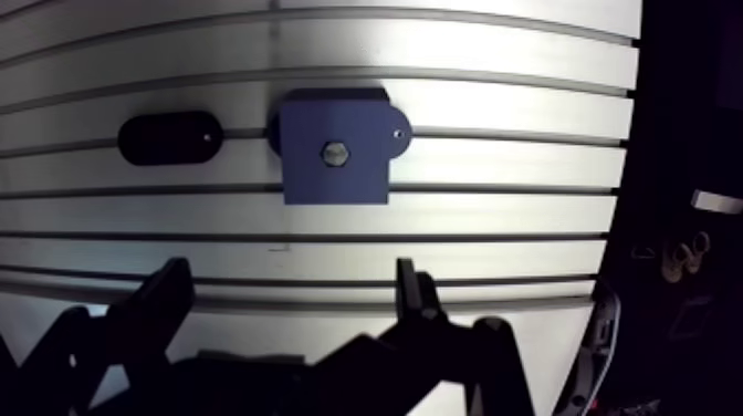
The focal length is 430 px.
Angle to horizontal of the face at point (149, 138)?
13 deg.
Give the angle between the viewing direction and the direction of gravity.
24 deg.
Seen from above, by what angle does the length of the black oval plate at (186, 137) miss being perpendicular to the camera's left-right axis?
86 deg.
